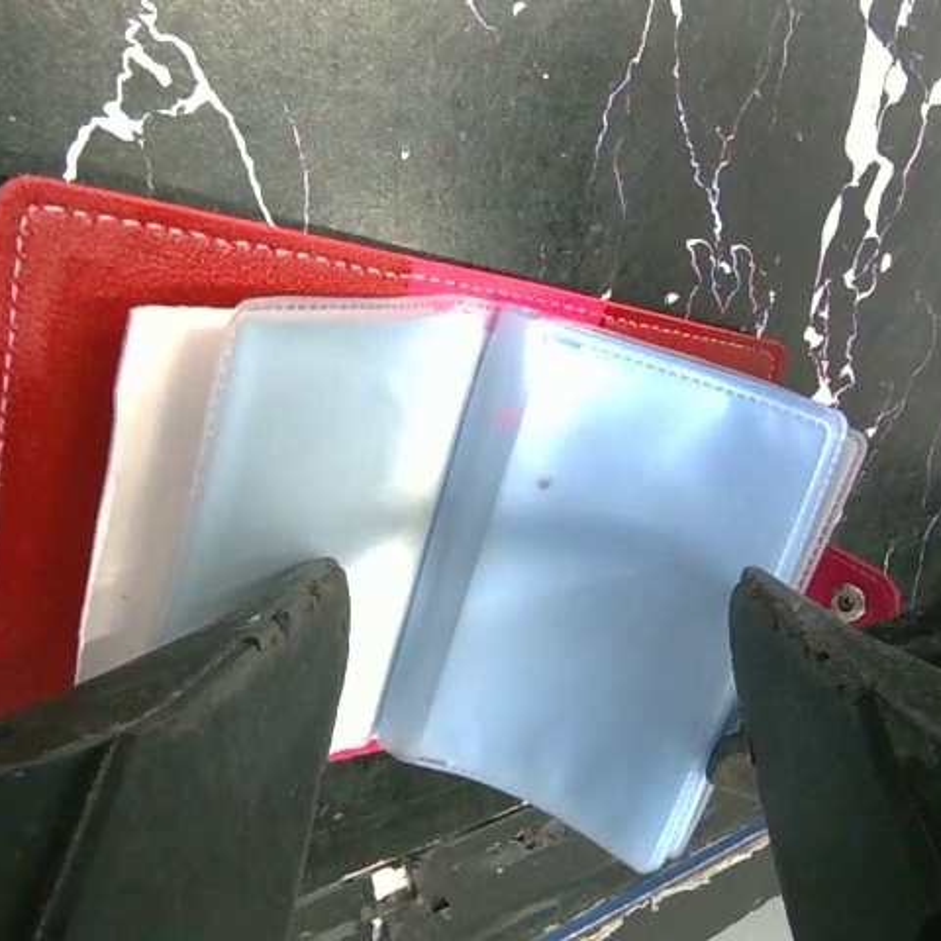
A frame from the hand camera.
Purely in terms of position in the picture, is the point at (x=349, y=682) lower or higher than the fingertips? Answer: The point at (x=349, y=682) is lower in the picture.
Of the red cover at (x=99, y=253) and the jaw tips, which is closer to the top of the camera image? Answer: The red cover at (x=99, y=253) is nearer the top of the camera image than the jaw tips.
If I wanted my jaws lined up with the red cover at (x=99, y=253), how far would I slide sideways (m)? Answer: 0.06 m to the left, roughly.
